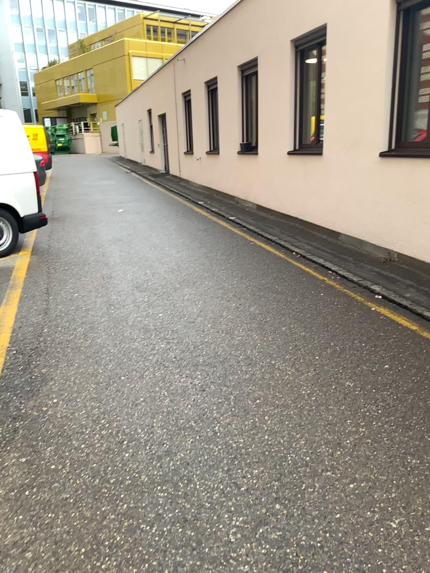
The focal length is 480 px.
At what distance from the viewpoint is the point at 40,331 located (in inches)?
151

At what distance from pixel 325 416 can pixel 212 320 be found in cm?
162

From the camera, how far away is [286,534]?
6.23ft

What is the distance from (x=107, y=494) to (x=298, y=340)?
6.68 feet

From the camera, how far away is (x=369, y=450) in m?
2.40

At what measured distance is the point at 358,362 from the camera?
3.36m

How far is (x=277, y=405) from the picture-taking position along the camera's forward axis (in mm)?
2816

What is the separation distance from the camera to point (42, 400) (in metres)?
2.84

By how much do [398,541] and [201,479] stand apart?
2.81 ft

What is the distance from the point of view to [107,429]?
2570 mm

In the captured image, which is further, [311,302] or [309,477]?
[311,302]

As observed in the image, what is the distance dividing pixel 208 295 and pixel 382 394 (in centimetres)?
216

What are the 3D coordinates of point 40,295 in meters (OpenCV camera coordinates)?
(-1.69, 0.15, 4.64)

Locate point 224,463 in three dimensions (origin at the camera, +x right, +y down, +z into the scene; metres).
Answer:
(0.05, 0.89, 2.31)

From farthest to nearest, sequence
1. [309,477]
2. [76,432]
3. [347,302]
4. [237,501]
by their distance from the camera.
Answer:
1. [347,302]
2. [76,432]
3. [309,477]
4. [237,501]

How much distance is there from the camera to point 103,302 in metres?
4.50

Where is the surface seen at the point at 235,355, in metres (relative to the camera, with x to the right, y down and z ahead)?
(0.15, 0.55, 3.47)

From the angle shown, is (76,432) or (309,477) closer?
(309,477)

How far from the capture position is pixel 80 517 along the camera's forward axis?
6.49 feet

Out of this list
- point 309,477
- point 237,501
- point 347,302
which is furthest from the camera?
point 347,302

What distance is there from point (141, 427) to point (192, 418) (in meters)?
0.29

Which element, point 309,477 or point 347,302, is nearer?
point 309,477

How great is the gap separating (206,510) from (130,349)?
172 centimetres
